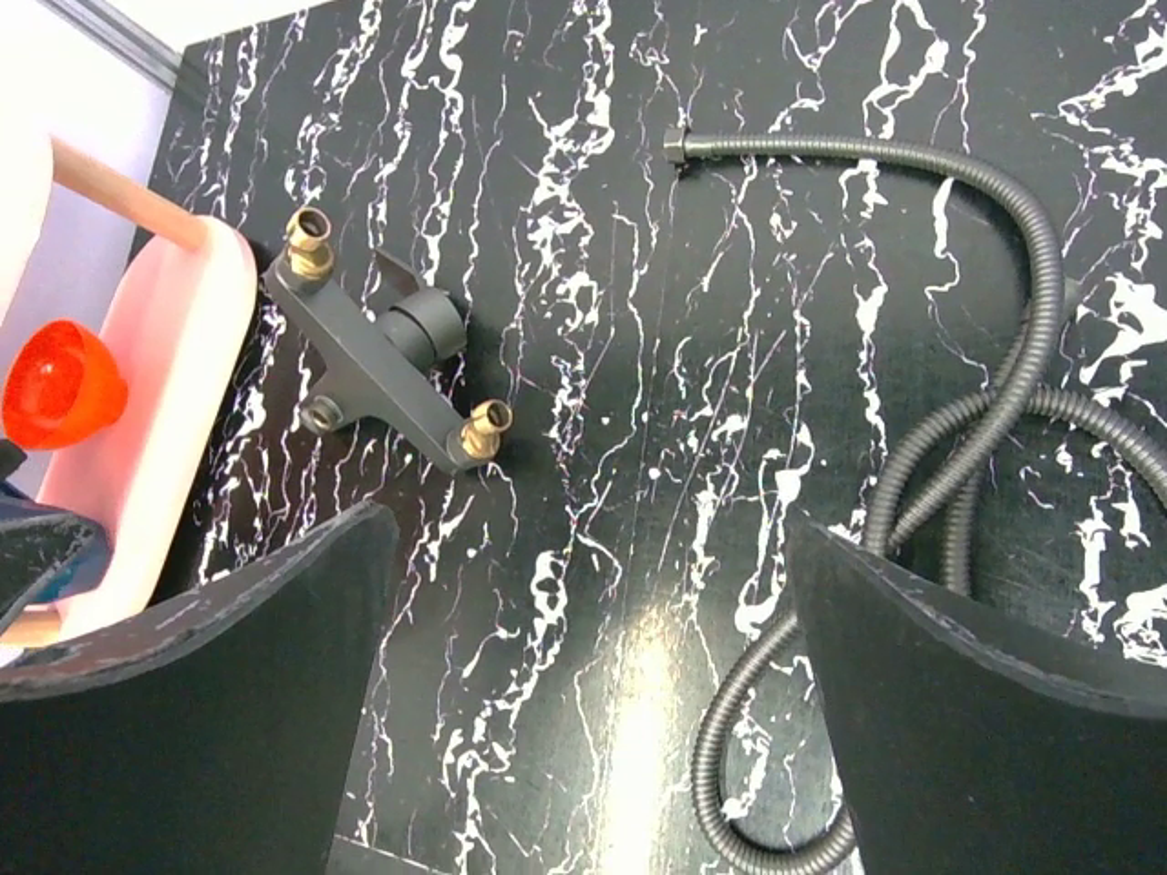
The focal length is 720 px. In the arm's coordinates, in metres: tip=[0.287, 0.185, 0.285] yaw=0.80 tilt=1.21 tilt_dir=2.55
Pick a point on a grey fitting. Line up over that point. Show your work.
Grey fitting: pixel (675, 135)
Going straight down, the gripper lands at: (810, 612)
Error right in the image ≈ -0.049 m
Error up in the image ≈ 0.300 m
Image right, in the arm's axes = (cos(yaw), sin(yaw)) = (cos(0.80), sin(0.80)) = (0.697, 0.717)
Image up, in the arm's axes = (-sin(yaw), cos(yaw)) = (-0.717, 0.697)
Move = error right · image right + error up · image up = -0.049 · (0.697, 0.717) + 0.300 · (-0.717, 0.697) = (-0.249, 0.174) m
New position = tip + move = (0.287, 0.185) + (-0.249, 0.174) = (0.038, 0.359) m
Distance to move = √((-0.249)² + 0.174²) = 0.304 m
Lined up before moving (within 0.02 m)? 0.304 ≥ 0.02, so no
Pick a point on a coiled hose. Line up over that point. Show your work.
Coiled hose: pixel (991, 411)
Going straight down, the gripper lands at: (810, 612)
Error right in the image ≈ 0.099 m
Error up in the image ≈ 0.086 m
Image right, in the arm's axes = (cos(yaw), sin(yaw)) = (cos(0.80), sin(0.80)) = (0.697, 0.717)
Image up, in the arm's axes = (-sin(yaw), cos(yaw)) = (-0.717, 0.697)
Move = error right · image right + error up · image up = 0.099 · (0.697, 0.717) + 0.086 · (-0.717, 0.697) = (0.007, 0.131) m
New position = tip + move = (0.287, 0.185) + (0.007, 0.131) = (0.294, 0.316) m
Distance to move = √(0.007² + 0.131²) = 0.131 m
Lined up before moving (within 0.02 m)? 0.131 ≥ 0.02, so no
